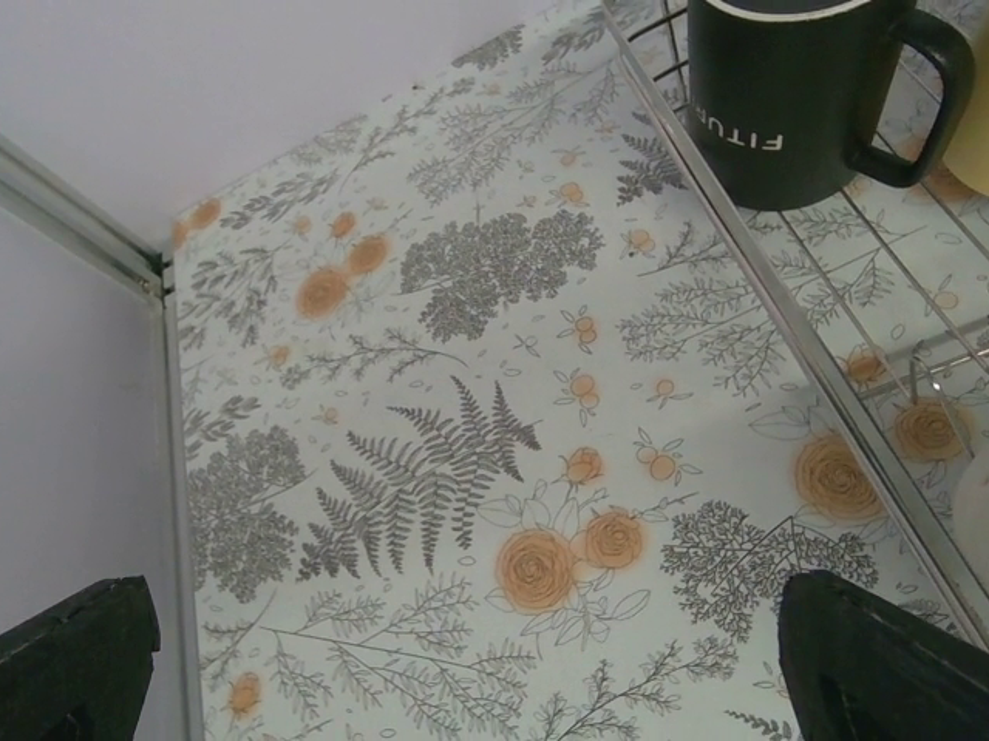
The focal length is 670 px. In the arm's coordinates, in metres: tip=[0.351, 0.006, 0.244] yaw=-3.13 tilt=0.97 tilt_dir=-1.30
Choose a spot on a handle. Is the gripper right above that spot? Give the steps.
Handle: at (921, 31)
Going straight down, the gripper lands at: (659, 680)
Gap right in the image ≈ 0.136 m
Gap up in the image ≈ 0.204 m
Image right, in the arm's axes = (cos(yaw), sin(yaw)) = (cos(-3.13), sin(-3.13)) = (-1.000, -0.012)
Image up, in the arm's axes = (-sin(yaw), cos(yaw)) = (0.012, -1.000)
Move = gap right × image right + gap up × image up = 0.136 × (-1.000, -0.012) + 0.204 × (0.012, -1.000) = (-0.134, -0.206) m
Goal = tip + move = (0.351, 0.006) + (-0.134, -0.206) = (0.217, -0.200) m
Distance to move = √((-0.134)² + (-0.206)²) = 0.246 m
Lined up (within 0.02 m)? 0.246 ≥ 0.02, so no
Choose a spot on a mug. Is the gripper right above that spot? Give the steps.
Mug: at (790, 57)
Going straight down, the gripper lands at: (659, 680)
Gap right in the image ≈ 0.092 m
Gap up in the image ≈ 0.203 m
Image right, in the arm's axes = (cos(yaw), sin(yaw)) = (cos(-3.13), sin(-3.13)) = (-1.000, -0.012)
Image up, in the arm's axes = (-sin(yaw), cos(yaw)) = (0.012, -1.000)
Move = gap right × image right + gap up × image up = 0.092 × (-1.000, -0.012) + 0.203 × (0.012, -1.000) = (-0.090, -0.204) m
Goal = tip + move = (0.351, 0.006) + (-0.090, -0.204) = (0.261, -0.198) m
Distance to move = √((-0.090)² + (-0.204)²) = 0.223 m
Lined up (within 0.02 m)? 0.223 ≥ 0.02, so no
